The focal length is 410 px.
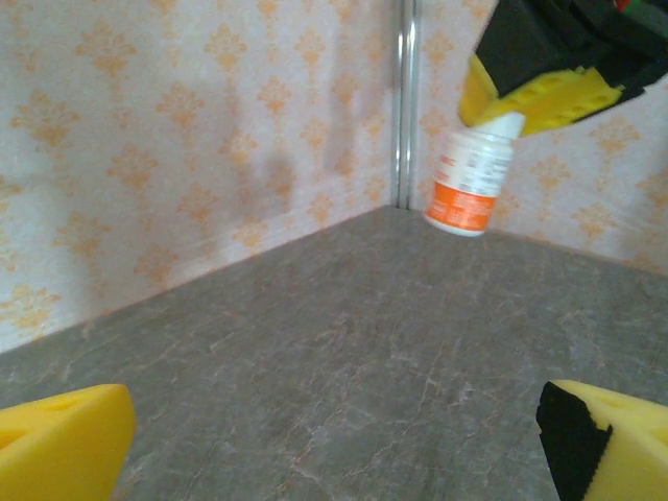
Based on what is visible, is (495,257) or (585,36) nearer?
(585,36)

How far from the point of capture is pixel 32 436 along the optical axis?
66 mm

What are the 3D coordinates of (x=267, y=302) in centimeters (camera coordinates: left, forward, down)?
(7.4, 49.6, 6.1)

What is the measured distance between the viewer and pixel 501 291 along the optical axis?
494mm

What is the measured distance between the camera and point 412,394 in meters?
0.35

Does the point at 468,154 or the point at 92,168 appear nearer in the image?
the point at 468,154

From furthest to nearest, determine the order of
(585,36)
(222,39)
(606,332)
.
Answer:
(222,39) → (606,332) → (585,36)

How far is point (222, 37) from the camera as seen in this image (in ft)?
1.67

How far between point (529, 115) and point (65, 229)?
45.5 centimetres

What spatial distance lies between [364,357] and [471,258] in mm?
268

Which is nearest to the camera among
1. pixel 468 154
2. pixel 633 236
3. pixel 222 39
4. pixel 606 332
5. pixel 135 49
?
pixel 468 154

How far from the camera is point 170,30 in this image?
0.47 metres

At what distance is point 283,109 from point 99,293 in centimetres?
35.1

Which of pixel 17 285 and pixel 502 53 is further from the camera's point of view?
pixel 17 285

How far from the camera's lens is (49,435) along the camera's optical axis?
0.222 feet

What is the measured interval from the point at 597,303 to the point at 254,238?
45.5 cm

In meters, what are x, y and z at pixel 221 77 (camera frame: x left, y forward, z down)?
(0.137, 0.522, -0.222)

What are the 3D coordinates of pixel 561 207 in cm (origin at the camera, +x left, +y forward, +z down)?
(-36.2, 63.5, -6.9)

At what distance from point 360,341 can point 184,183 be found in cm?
30.1

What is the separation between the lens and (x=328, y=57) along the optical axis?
633mm

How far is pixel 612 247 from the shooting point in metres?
0.60

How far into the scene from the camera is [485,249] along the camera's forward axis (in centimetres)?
60.7

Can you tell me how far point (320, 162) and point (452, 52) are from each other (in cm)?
28.7
